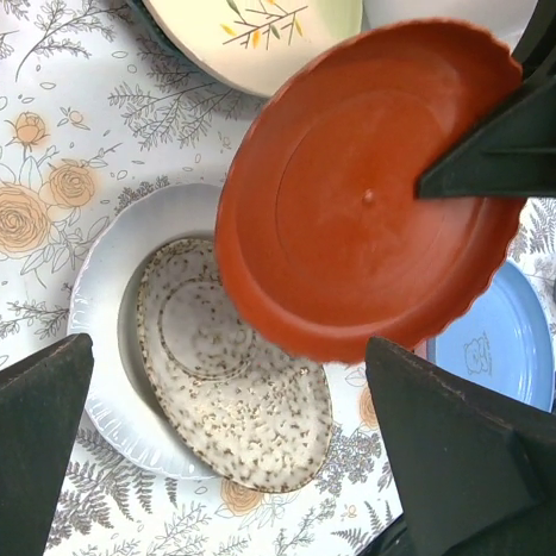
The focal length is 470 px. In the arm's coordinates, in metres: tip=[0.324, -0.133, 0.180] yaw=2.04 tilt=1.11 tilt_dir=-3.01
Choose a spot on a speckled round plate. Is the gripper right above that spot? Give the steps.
Speckled round plate: pixel (248, 405)
Going straight down, the gripper lands at: (101, 347)
Error right in the image ≈ 0.095 m
Error up in the image ≈ -0.037 m
Image right, in the arm's axes = (cos(yaw), sin(yaw)) = (cos(2.04), sin(2.04)) = (-0.452, 0.892)
Image up, in the arm's axes = (-sin(yaw), cos(yaw)) = (-0.892, -0.452)
Move = error right × image right + error up × image up = 0.095 × (-0.452, 0.892) + (-0.037) × (-0.892, -0.452) = (-0.010, 0.101) m
Goal = tip + move = (0.324, -0.133) + (-0.010, 0.101) = (0.314, -0.032) m
Distance to move = √((-0.010)² + 0.101²) = 0.101 m
Lined up (within 0.02 m)? 0.101 ≥ 0.02, so no
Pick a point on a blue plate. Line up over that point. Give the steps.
Blue plate: pixel (497, 345)
Going straight down, the gripper lands at: (101, 347)
Error right in the image ≈ 0.401 m
Error up in the image ≈ 0.002 m
Image right, in the arm's axes = (cos(yaw), sin(yaw)) = (cos(2.04), sin(2.04)) = (-0.452, 0.892)
Image up, in the arm's axes = (-sin(yaw), cos(yaw)) = (-0.892, -0.452)
Move = error right × image right + error up × image up = 0.401 × (-0.452, 0.892) + 0.002 × (-0.892, -0.452) = (-0.183, 0.357) m
Goal = tip + move = (0.324, -0.133) + (-0.183, 0.357) = (0.141, 0.224) m
Distance to move = √((-0.183)² + 0.357²) = 0.401 m
Already lined up (within 0.02 m)? 0.401 ≥ 0.02, so no
